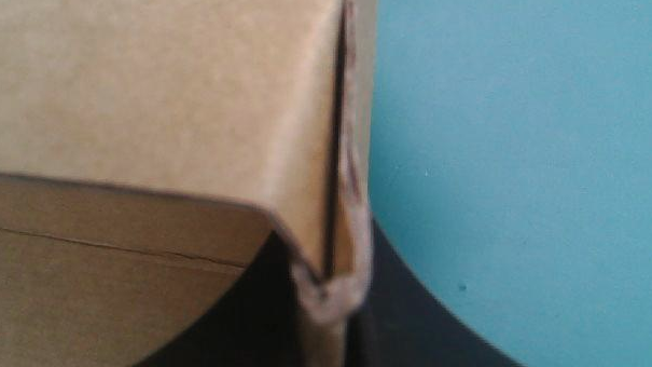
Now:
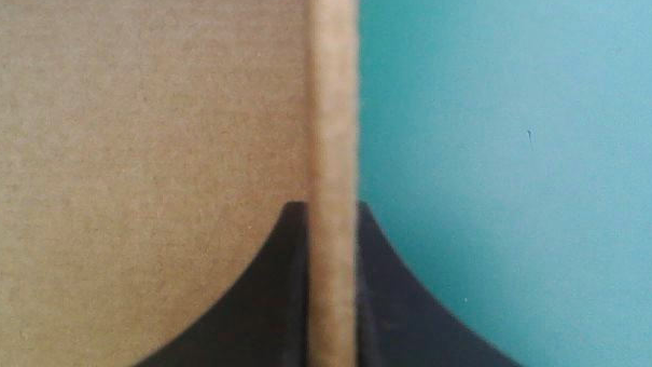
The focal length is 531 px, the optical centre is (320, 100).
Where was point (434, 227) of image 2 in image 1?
[390, 87]
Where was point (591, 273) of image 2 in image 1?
[577, 134]
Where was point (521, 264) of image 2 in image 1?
[495, 128]
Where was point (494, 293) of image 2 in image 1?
[462, 162]
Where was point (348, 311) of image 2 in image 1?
moved
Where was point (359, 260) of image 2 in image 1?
on the gripper
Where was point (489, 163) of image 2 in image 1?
[460, 3]
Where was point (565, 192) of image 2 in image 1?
[552, 38]
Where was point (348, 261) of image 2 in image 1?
moved
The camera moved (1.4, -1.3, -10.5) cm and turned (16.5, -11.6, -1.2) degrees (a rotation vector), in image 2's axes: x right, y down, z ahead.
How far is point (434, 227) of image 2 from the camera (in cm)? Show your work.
Same point in image 1: (390, 87)
Lens distortion: small
With the camera's turn undone = (390, 87) rotated by (-16.5, 11.6, 1.2) degrees = (508, 250)
Parallax in x = 508 - 434 = 74 px
Pixels from centre = 508 - 320 = 188 px
Depth = (focal length * move right - pixels from centre * move ahead) / parallax = (531 * 1.4 - 188 * (-10.5)) / 74 = (743.4 - (-1974)) / 74 = 2717.4 / 74 = 36.7 cm
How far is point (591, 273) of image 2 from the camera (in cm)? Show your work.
Same point in image 1: (577, 134)
Lens distortion: small
With the camera's turn undone = (577, 134) rotated by (-16.5, 11.6, 1.2) degrees = (750, 320)
Parallax in x = 750 - 591 = 159 px
Pixels from centre = 750 - 320 = 430 px
Depth = (focal length * move right - pixels from centre * move ahead) / parallax = (531 * 1.4 - 430 * (-10.5)) / 159 = (743.4 - (-4515)) / 159 = 5258.4 / 159 = 33.1 cm
